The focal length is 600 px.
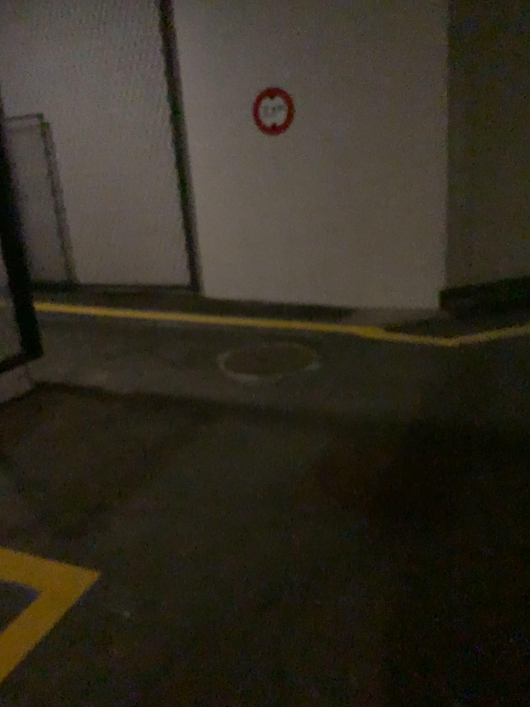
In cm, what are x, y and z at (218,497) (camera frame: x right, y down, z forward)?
(-21, 69, 274)

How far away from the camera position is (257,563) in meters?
2.28

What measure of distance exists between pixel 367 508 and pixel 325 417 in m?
0.95

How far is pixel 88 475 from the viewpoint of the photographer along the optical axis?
2996 millimetres

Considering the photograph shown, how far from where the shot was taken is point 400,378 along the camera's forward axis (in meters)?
3.98

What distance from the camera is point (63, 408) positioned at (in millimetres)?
3820

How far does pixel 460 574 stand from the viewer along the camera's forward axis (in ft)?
7.09

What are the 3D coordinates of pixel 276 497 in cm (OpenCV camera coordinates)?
(6, 69, 271)

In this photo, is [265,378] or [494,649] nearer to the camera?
[494,649]

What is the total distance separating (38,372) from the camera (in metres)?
4.46

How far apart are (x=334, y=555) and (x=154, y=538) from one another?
74cm

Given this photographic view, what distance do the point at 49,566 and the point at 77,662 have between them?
54 cm

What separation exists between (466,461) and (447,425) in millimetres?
392

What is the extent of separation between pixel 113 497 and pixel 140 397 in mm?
1198

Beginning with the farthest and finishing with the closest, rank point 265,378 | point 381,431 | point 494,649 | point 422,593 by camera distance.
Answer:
point 265,378, point 381,431, point 422,593, point 494,649

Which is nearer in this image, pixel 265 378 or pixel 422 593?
pixel 422 593

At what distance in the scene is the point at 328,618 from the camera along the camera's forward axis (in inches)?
78.0

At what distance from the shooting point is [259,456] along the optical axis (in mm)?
3098

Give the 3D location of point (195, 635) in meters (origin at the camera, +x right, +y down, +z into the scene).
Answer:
(-0.22, 0.94, 1.96)

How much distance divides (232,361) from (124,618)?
2.55 meters

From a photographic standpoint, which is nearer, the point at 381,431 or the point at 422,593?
the point at 422,593

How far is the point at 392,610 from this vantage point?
2.00m

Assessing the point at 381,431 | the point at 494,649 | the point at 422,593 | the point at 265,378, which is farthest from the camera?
the point at 265,378
